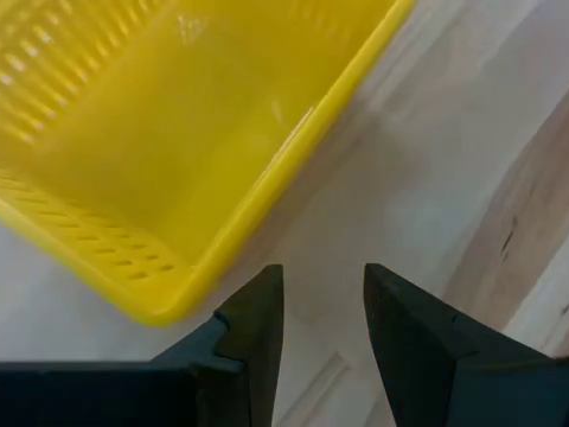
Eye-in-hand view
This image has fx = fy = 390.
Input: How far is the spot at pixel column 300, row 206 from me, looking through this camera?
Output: 18.7 cm.
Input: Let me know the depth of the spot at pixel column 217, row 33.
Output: 20.0 cm.
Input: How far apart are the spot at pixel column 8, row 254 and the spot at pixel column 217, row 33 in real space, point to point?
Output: 14.7 cm.
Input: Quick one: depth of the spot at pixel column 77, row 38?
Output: 17.4 cm.
